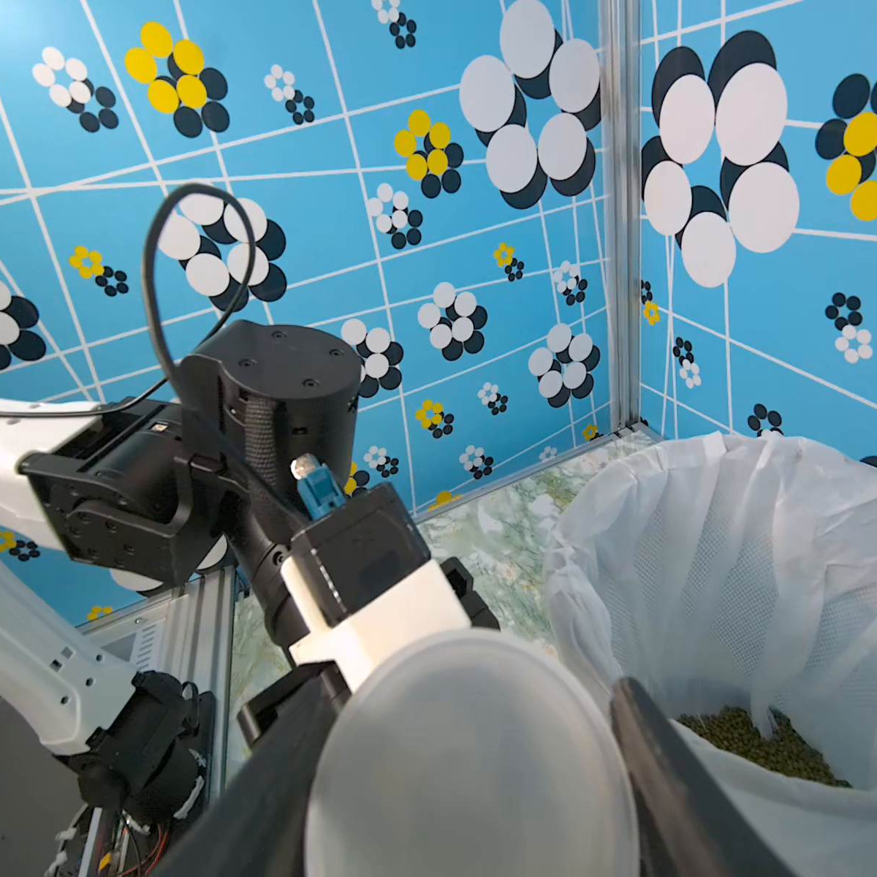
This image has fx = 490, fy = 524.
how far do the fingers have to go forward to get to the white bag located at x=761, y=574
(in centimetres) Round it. 24cm
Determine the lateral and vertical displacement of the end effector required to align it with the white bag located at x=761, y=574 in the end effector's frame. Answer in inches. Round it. 9in right / 7in down
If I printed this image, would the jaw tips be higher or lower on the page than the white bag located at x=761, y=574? lower
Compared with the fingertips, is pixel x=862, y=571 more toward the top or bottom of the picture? top
